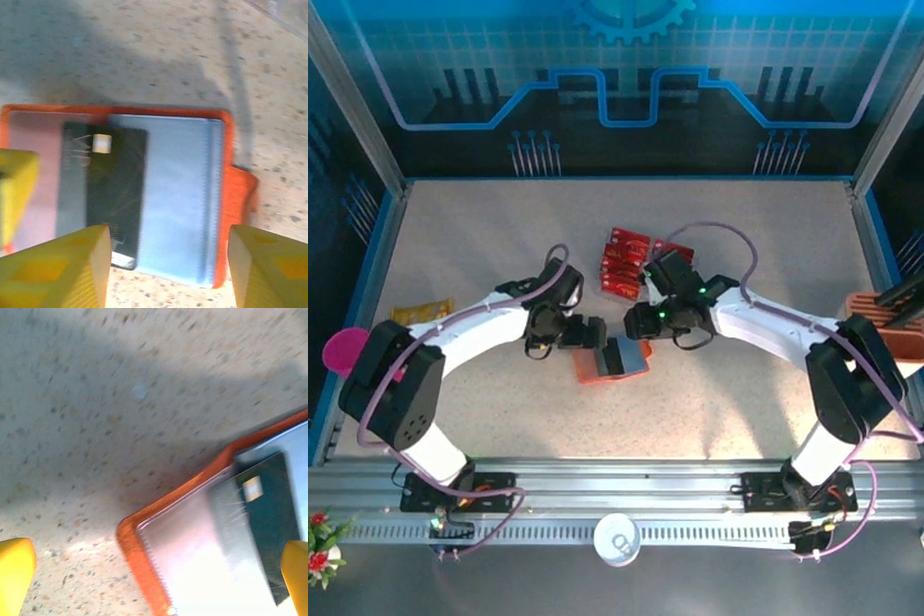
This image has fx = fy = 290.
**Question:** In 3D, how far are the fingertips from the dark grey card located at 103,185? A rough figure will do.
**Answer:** 89 millimeters.

